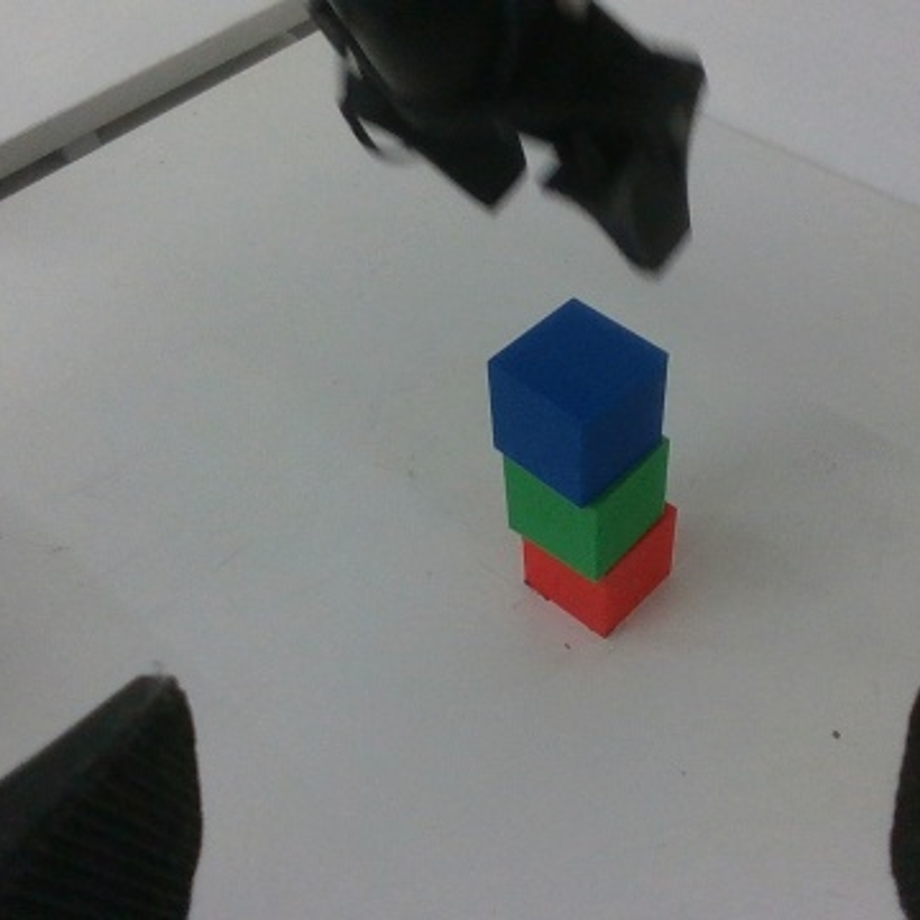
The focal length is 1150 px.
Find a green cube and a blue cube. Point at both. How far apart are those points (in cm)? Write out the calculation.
Green cube: at (589, 535), depth ~ 47.4 cm
Blue cube: at (576, 379), depth ~ 43.5 cm
Offset in the image plane ~ 6.2 cm
Depth offset = 47.4 - 43.5 = 3.9 cm
Straight-line distance = sqrt(offset in the image plane**2 + depth offset**2) = sqrt(6.2**2 + 3.9**2) = 7.3 cm
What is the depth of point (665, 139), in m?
0.315
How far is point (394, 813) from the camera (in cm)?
47.9
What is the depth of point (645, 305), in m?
0.684
